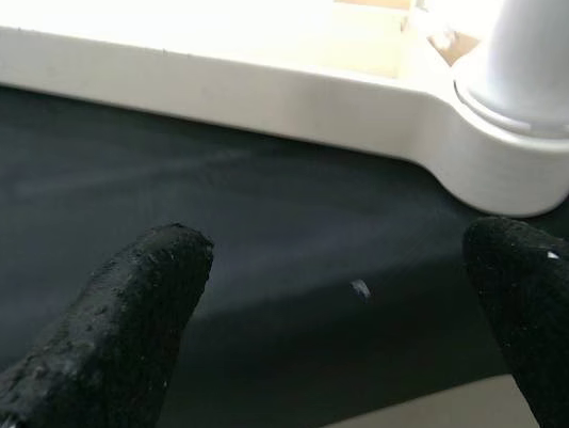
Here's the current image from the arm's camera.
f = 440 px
Of the surface at (159, 231) and the surface at (532, 38), the one farther from the camera is the surface at (532, 38).
Of the surface at (22, 385) and the surface at (490, 152), the one farther from the camera is the surface at (490, 152).
Of the surface at (109, 397) and the surface at (509, 128), the one farther from the camera is the surface at (509, 128).
In this image, the depth of the surface at (521, 1) is roughly 0.145 metres.
The actual distance between the surface at (521, 1) and the surface at (159, 231) is close to 0.143 metres.
The surface at (532, 38) and the surface at (509, 128) sit about 0.032 metres from each other.
